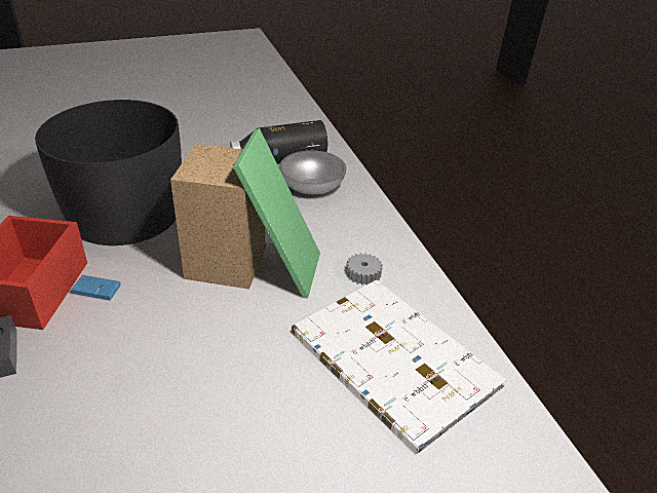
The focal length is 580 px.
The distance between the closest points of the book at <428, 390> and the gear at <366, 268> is 0.5 centimetres.
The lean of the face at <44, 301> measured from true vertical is 0 degrees.
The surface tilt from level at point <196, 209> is 90 degrees.
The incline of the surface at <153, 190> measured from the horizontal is 86 degrees.
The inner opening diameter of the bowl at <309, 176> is 10.1 centimetres.
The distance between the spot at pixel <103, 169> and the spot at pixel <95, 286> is 15.1 centimetres.
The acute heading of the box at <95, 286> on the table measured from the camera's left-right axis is 10 degrees.
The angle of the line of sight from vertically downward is 52 degrees.
